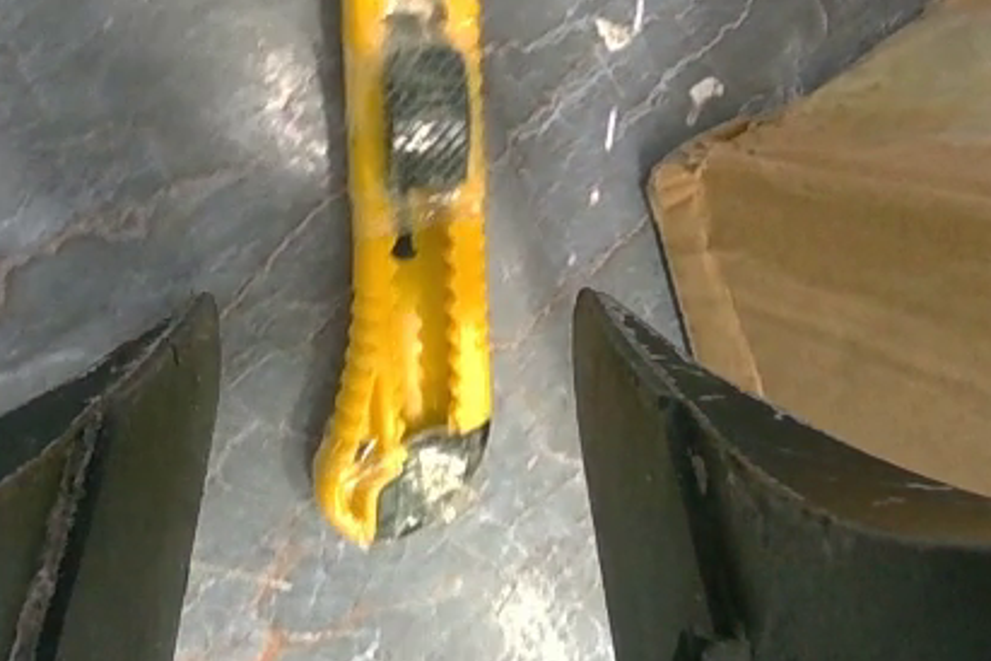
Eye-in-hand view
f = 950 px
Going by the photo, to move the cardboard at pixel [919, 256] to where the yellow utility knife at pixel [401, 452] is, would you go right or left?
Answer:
left
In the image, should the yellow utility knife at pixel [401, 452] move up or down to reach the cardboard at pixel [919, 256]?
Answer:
up
